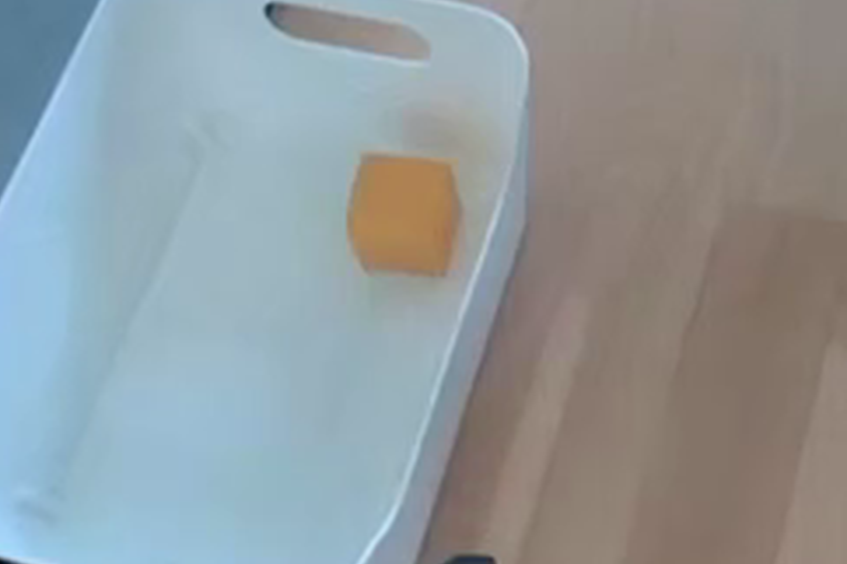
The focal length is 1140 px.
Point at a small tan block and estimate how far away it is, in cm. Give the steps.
Location: (404, 215)
Edges: (399, 269), (407, 158)
Apparent size = √((407 − 399)² + (269 − 158)²) = 111 px
Physical size ≈ 3.9 cm
Depth = focal length × physical size / apparent size = 1140 × 3.9 / 111 = 40.1 cm
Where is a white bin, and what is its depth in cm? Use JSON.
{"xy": [176, 418], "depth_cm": 39.8}
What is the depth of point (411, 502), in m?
0.34
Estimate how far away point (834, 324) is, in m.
0.40
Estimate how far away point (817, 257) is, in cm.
41.0
